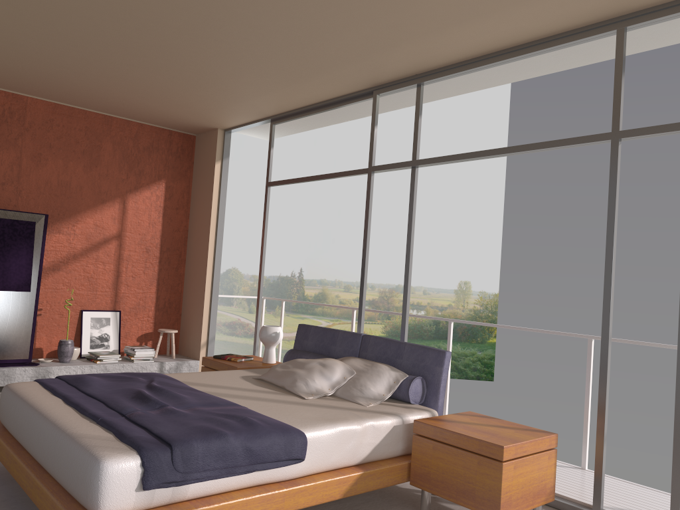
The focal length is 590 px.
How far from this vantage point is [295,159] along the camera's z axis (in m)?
24.4

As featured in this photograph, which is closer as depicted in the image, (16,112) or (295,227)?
(16,112)

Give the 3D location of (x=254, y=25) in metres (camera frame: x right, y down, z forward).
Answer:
(-0.62, -1.65, 4.25)

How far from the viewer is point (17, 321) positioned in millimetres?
5998

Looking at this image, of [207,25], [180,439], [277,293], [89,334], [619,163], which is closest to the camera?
[180,439]

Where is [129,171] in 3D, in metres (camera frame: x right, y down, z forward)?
(-2.58, -1.02, 7.20)

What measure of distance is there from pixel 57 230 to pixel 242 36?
3.59 meters

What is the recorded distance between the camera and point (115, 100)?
21.1 ft

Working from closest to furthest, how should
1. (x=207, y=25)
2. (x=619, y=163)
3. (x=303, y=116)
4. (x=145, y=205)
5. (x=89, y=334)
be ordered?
(x=619, y=163)
(x=207, y=25)
(x=303, y=116)
(x=89, y=334)
(x=145, y=205)

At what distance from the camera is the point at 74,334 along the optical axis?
6802 mm

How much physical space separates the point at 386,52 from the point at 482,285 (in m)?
20.8

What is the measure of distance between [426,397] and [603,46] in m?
2.78

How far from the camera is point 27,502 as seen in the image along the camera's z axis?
3319mm

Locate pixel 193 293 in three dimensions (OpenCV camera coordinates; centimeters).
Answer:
(-186, 48, 748)

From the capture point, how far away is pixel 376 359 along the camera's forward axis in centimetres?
448

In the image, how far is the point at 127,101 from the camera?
21.2ft

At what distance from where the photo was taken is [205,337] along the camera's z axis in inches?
286

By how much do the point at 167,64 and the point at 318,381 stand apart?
3.10 m

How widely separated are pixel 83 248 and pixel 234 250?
56.9 ft

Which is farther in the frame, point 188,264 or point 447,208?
point 447,208

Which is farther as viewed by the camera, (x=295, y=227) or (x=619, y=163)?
(x=295, y=227)

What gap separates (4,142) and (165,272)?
2.32m

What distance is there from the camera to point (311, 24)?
417 centimetres
